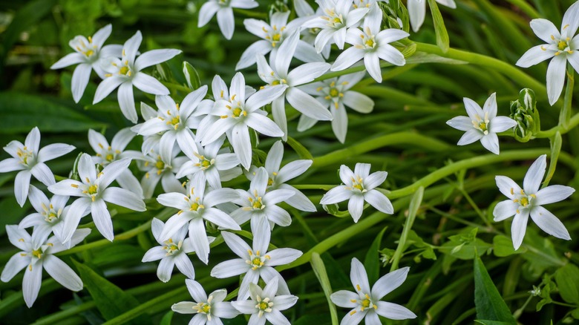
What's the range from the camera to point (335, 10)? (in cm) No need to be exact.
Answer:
43 cm
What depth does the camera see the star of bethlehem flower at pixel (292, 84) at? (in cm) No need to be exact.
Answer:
42 cm
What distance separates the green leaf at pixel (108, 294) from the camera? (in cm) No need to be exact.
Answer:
46 cm
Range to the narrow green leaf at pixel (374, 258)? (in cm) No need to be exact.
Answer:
45 cm
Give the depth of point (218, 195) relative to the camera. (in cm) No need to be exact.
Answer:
41 cm
